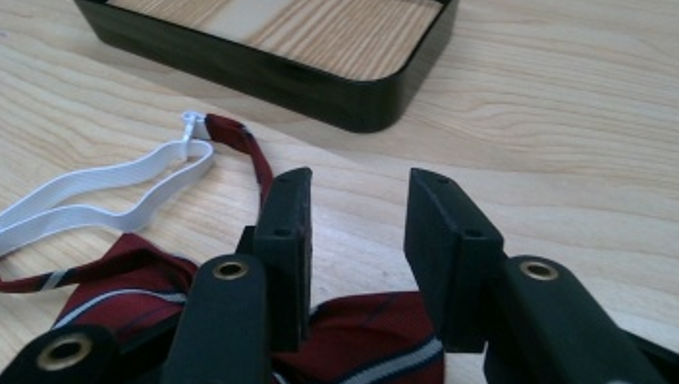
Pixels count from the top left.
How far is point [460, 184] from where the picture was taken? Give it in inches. 6.6 inches
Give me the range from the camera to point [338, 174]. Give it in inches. 6.9 inches
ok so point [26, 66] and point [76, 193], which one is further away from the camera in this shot Point [26, 66]
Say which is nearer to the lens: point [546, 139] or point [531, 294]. Point [531, 294]
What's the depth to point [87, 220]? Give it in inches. 6.6 inches
